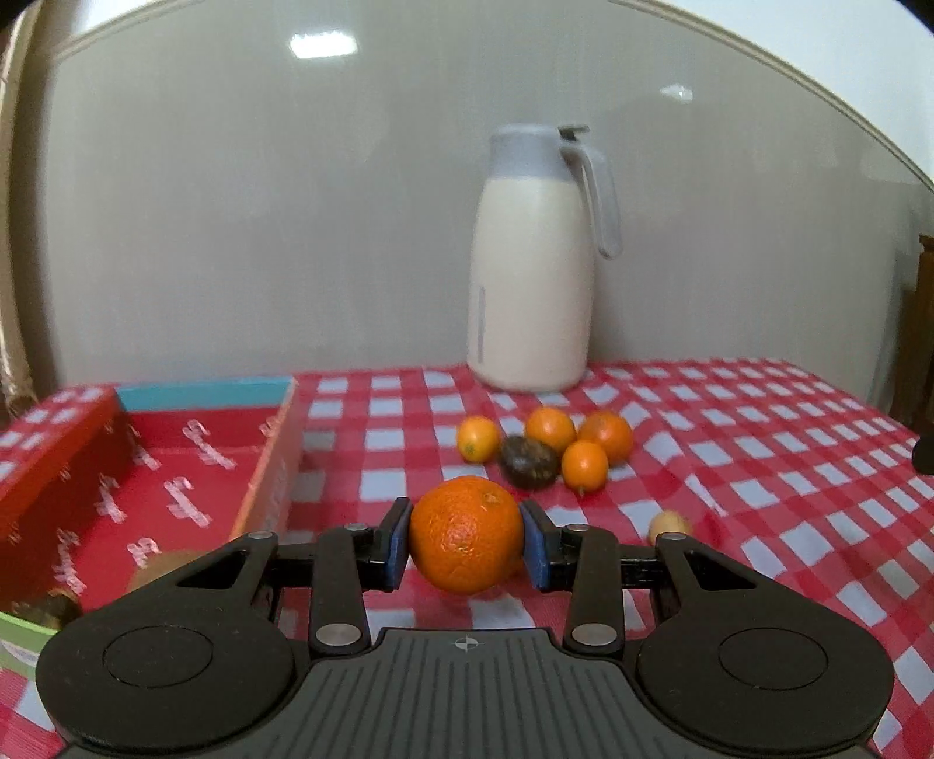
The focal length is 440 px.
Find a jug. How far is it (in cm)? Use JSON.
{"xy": [532, 281], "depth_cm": 38.4}
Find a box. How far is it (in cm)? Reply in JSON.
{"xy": [193, 467], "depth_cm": 27.8}
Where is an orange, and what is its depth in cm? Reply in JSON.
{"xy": [466, 533], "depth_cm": 12.0}
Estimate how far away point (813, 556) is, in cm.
19.7
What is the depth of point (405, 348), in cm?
53.5
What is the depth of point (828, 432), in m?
0.35
